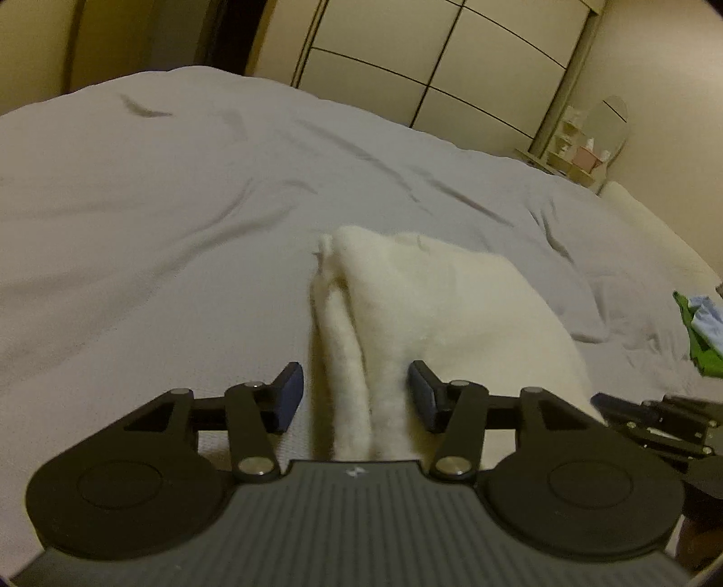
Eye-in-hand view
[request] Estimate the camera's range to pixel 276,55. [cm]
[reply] I'd estimate 161.1 cm.
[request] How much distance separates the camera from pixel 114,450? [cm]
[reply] I'd say 5.5 cm.
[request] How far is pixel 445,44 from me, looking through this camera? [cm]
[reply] 159.9 cm from the camera.
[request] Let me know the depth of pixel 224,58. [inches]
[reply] Pixel 224,58 sits about 86.1 in away.
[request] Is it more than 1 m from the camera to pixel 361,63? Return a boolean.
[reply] true
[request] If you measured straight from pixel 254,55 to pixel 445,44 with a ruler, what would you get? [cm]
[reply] Estimated: 115.6 cm.
